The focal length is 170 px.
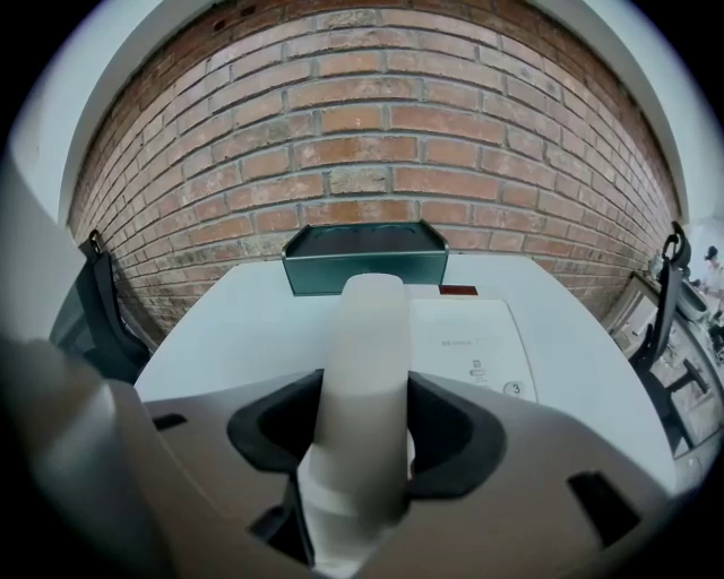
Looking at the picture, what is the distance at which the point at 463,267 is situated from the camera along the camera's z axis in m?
0.33

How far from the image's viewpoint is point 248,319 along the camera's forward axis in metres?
0.24

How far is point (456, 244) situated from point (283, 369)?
1.361 feet

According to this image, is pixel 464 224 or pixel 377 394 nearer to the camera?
pixel 377 394

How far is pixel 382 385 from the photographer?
3.54 inches

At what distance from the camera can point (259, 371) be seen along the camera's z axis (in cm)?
16.8

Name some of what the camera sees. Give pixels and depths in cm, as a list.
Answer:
- brick wall [363, 136]: 24.8 cm
- white telephone handset [363, 340]: 10.3 cm
- white table [250, 328]: 22.3 cm

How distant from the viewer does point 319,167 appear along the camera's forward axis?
0.929 feet

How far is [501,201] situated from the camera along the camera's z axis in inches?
11.72

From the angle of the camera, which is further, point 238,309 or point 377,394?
point 238,309

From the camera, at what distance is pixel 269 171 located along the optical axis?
282mm

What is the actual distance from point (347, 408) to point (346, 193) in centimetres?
34.6

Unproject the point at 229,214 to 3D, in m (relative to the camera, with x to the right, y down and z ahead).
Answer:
(-0.325, -0.182, 0.330)

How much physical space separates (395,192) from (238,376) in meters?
0.39

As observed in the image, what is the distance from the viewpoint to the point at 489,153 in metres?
0.24

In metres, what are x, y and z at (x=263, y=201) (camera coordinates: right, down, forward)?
(-0.220, -0.193, 0.319)

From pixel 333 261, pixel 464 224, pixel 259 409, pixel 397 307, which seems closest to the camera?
pixel 259 409

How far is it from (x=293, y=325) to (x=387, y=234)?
216mm
